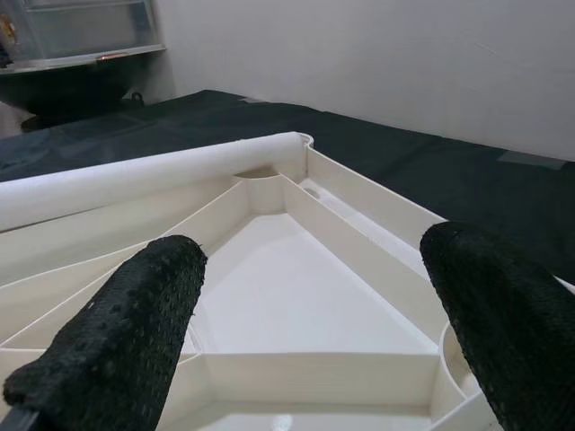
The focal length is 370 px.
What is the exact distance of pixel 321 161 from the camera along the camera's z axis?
0.35 metres

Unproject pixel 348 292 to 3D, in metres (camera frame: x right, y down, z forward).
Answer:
(0.036, 0.048, 0.227)

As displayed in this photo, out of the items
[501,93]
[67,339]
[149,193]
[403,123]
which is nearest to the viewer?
[67,339]

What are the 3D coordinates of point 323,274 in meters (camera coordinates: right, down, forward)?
(0.022, 0.040, 0.244)

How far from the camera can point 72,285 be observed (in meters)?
0.23

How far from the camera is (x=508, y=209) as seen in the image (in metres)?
0.32

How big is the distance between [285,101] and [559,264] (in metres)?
0.54

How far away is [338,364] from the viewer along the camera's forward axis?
0.16 meters

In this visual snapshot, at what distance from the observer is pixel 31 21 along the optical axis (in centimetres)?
72.5

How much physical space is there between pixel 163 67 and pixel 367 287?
863 mm

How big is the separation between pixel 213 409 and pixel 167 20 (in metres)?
0.88

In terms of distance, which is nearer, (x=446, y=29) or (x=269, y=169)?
(x=269, y=169)

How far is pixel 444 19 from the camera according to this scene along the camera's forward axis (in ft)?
1.45

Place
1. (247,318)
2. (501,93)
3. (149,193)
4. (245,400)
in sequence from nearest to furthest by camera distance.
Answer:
(245,400)
(247,318)
(149,193)
(501,93)

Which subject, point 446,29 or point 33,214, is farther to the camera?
point 446,29

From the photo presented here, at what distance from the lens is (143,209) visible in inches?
11.29

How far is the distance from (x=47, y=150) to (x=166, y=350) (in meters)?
0.60

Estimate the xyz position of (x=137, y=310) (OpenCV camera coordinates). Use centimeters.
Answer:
(-2.7, 1.7, 6.4)

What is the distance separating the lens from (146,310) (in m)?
0.07

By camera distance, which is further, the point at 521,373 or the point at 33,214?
the point at 33,214

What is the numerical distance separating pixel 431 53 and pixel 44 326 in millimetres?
499

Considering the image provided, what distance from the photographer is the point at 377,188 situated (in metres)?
0.28

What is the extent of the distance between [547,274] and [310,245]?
209 mm
